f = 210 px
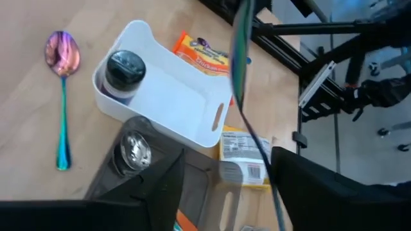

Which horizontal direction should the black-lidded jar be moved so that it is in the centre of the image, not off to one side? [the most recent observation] right
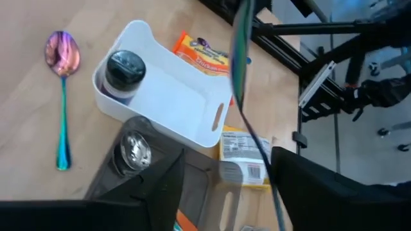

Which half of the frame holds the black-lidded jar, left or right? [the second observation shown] left
